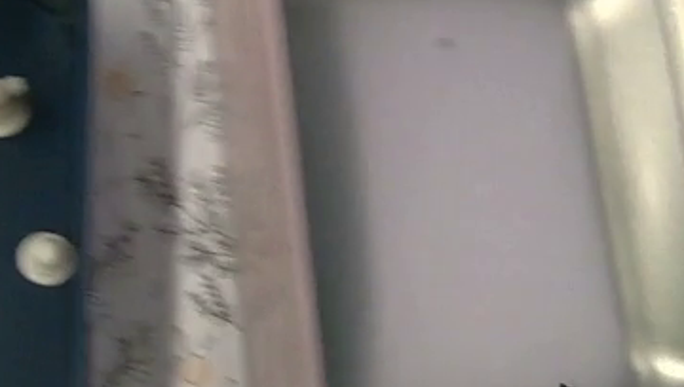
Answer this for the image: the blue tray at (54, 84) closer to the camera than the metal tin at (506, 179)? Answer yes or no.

Yes

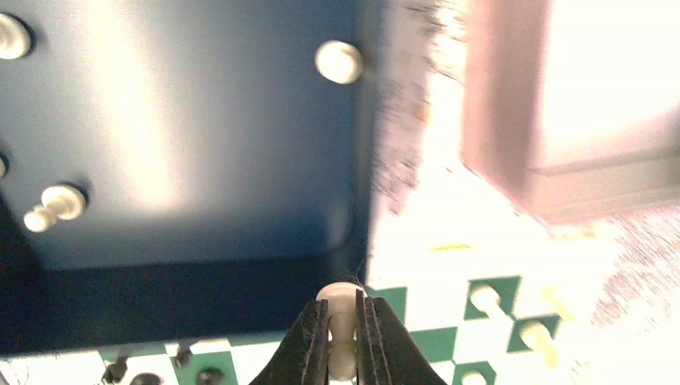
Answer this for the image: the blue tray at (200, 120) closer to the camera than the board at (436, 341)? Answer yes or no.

Yes

